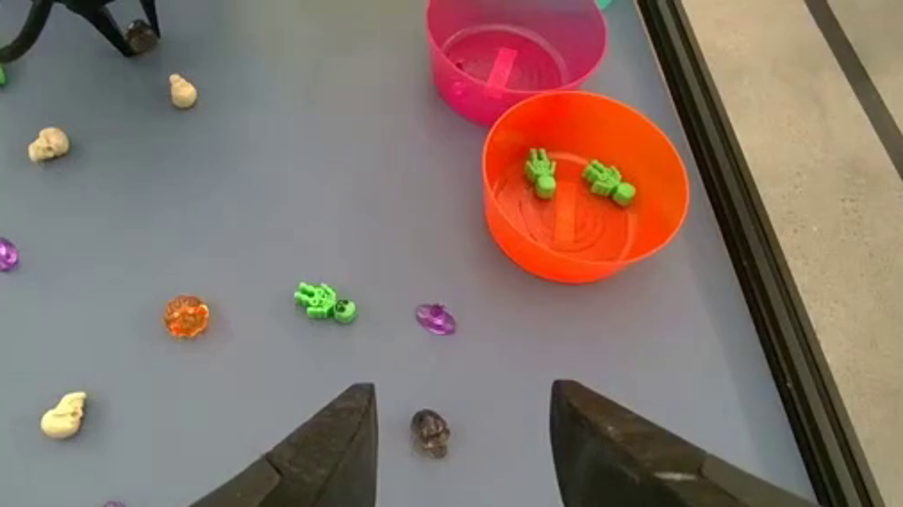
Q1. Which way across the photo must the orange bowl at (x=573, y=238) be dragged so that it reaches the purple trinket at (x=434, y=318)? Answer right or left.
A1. Left.

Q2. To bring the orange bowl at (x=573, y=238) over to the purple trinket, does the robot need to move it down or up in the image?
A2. Down.

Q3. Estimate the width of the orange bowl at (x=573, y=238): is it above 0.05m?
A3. Yes.

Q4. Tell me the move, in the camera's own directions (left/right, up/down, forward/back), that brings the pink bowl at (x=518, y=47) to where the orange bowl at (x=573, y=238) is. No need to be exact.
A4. Right: 0.02m, down: 0.15m, back: 0.06m.

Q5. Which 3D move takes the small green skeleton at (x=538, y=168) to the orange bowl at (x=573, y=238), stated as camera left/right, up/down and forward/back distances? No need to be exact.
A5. Right: 0.02m, down: 0.04m, back: 0.01m.

